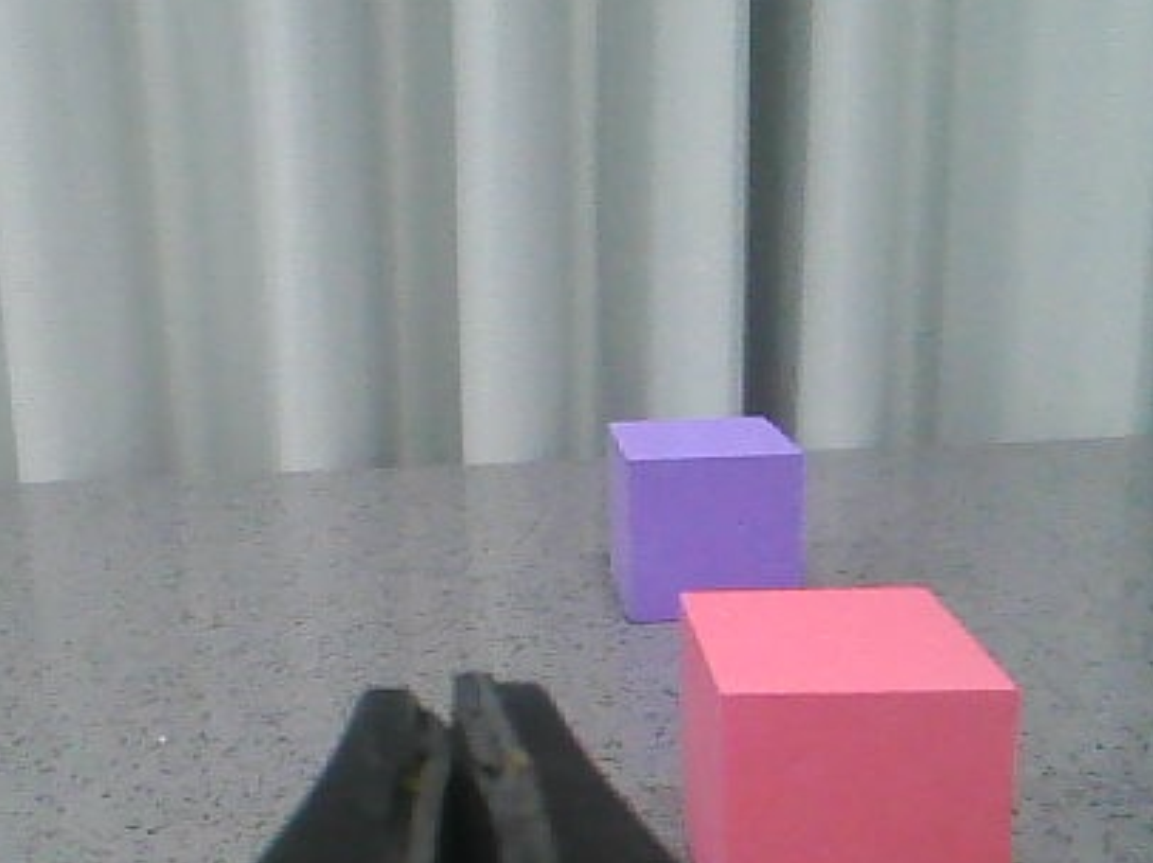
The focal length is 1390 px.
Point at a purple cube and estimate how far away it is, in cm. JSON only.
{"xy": [705, 512], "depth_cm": 48.4}
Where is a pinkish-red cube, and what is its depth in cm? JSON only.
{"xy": [847, 767], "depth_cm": 29.0}
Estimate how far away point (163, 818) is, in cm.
37.1
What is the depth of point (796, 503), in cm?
48.4
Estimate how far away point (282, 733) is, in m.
0.418
